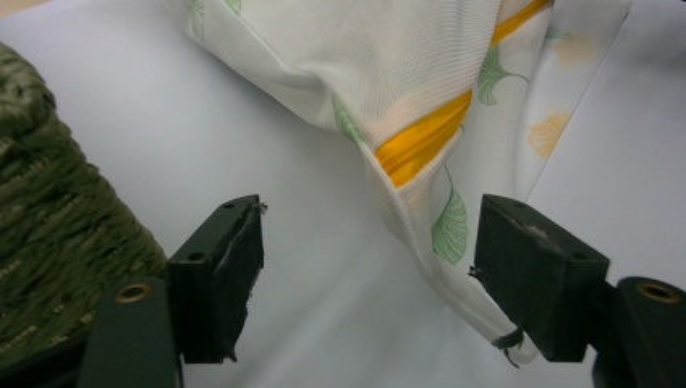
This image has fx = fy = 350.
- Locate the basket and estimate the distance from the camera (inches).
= (x=49, y=243), 3.4 inches
